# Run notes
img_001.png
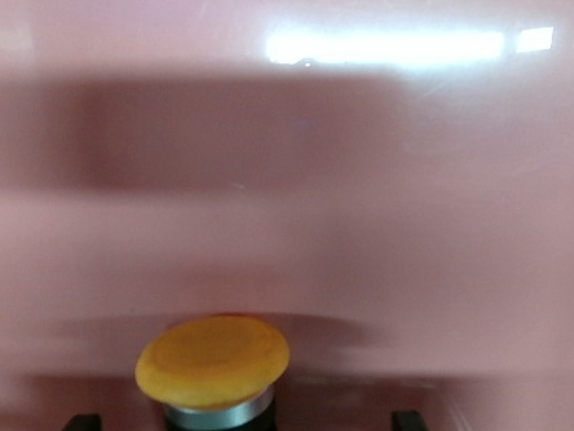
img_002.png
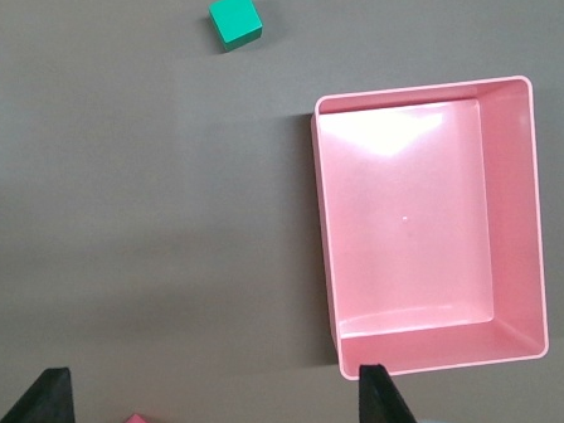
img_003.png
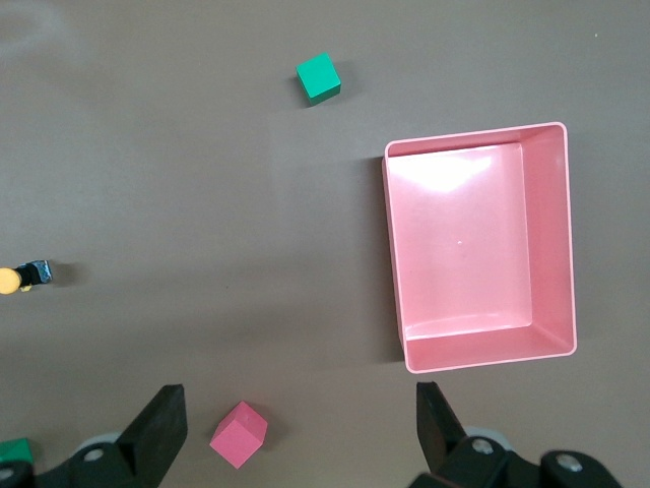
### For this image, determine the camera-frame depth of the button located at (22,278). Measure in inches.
22.3 in

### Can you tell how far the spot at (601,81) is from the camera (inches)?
23.6 in

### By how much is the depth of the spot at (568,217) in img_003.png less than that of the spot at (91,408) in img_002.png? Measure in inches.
4.0 in

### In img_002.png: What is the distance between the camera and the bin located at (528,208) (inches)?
23.6 in

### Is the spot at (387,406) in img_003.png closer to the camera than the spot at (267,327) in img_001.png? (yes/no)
no

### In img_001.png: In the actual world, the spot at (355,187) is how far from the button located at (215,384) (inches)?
2.5 in

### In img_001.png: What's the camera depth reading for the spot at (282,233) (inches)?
5.9 in

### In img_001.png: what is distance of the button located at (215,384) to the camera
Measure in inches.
5.1 in

